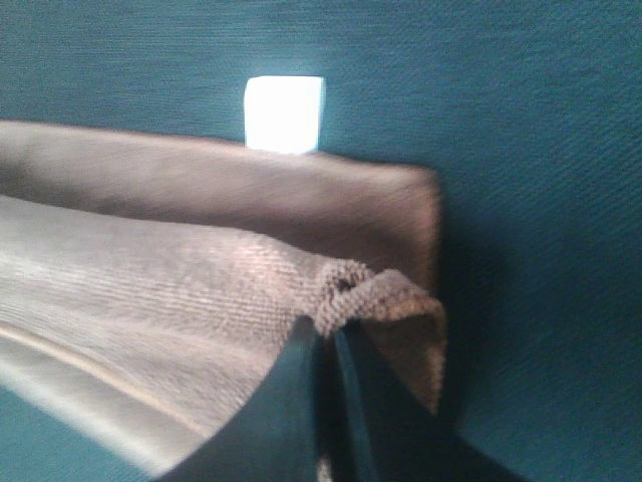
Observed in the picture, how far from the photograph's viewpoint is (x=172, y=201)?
0.544 ft

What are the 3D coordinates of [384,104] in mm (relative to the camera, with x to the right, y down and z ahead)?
(17, -32, 134)

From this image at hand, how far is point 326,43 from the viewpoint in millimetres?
141

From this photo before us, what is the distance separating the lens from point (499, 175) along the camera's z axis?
0.400 feet

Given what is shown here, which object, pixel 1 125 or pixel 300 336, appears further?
pixel 1 125

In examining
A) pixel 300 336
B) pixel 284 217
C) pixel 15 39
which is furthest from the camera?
pixel 15 39

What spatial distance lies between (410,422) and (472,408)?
0.197ft

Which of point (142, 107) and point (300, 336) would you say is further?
point (142, 107)

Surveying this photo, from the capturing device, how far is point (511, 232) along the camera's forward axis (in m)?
0.12

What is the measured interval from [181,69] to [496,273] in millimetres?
115

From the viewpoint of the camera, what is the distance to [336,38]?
139 millimetres

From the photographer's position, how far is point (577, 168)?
0.12 meters

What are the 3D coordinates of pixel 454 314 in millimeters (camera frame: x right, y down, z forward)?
(34, 23, 128)

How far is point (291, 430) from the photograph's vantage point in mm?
72

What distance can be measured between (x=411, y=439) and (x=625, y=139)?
0.273 feet

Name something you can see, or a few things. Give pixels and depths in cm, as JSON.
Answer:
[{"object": "white tag", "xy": [285, 112], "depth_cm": 14.6}]

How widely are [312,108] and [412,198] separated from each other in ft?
0.13

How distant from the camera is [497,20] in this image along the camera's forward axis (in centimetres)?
12.1
